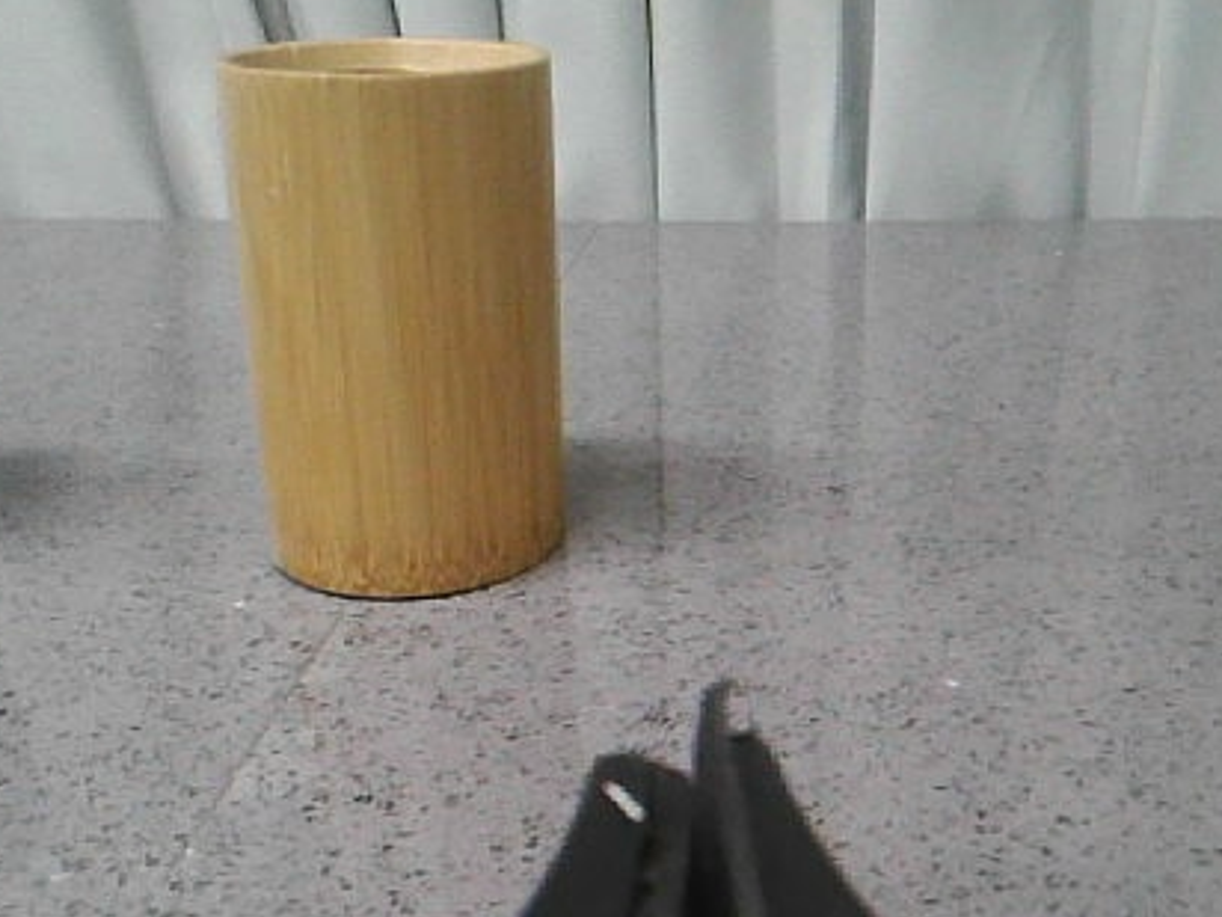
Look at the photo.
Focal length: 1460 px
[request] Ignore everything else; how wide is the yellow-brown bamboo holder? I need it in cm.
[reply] roughly 7.5 cm
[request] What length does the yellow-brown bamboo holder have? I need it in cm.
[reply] I'd say 14.9 cm.
